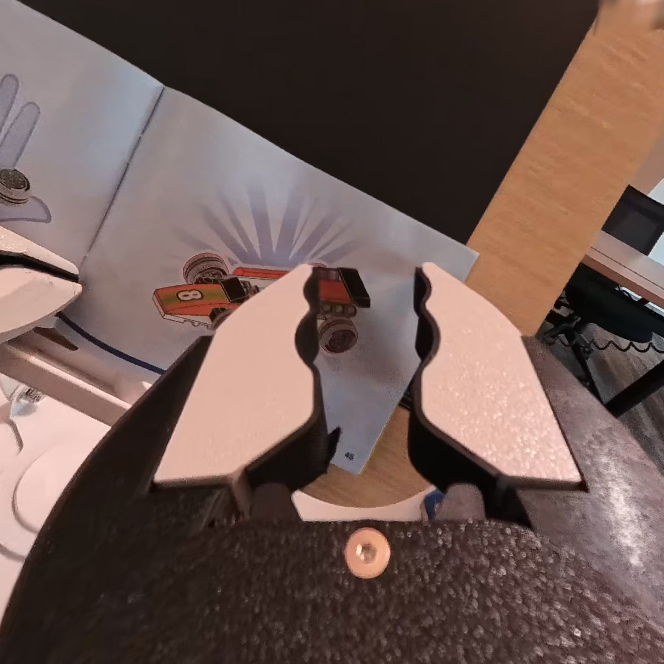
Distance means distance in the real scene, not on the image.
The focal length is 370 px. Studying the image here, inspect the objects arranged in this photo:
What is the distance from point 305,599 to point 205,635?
11 millimetres

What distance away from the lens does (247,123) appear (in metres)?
0.125

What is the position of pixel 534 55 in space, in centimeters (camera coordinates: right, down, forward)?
(6.9, -9.5, 11.0)

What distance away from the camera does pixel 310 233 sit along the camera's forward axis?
131 mm

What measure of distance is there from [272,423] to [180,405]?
20 millimetres

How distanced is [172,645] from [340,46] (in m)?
0.151

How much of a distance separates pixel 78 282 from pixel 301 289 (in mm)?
89

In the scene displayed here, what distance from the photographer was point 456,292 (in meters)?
0.106

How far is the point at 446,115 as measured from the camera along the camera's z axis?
118 mm

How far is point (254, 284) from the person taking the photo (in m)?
0.138

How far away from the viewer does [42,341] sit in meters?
0.148

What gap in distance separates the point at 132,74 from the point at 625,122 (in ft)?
0.558

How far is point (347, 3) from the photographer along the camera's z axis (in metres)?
0.114

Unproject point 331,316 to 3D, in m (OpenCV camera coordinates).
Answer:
(0.001, -0.007, 0.137)

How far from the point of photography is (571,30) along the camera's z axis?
0.353 ft

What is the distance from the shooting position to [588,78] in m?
0.109

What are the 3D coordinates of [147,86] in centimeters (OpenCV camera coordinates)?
(-6.3, -8.5, 12.6)

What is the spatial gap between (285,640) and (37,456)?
0.301 m
